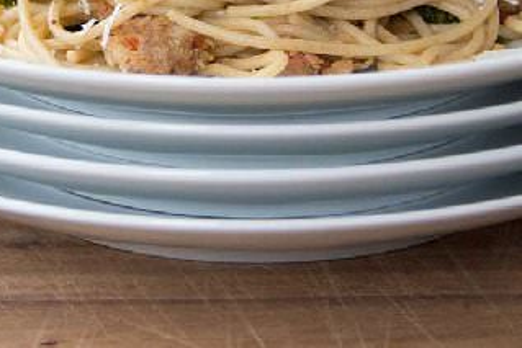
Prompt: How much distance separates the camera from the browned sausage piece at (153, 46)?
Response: I'd estimate 25.0 inches.

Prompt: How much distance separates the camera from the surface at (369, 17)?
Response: I'd estimate 26.5 inches.

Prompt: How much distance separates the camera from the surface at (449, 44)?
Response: I'd estimate 25.8 inches.

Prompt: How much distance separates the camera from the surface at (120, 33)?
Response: I'd estimate 25.3 inches.

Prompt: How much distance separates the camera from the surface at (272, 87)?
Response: I'd estimate 21.9 inches.

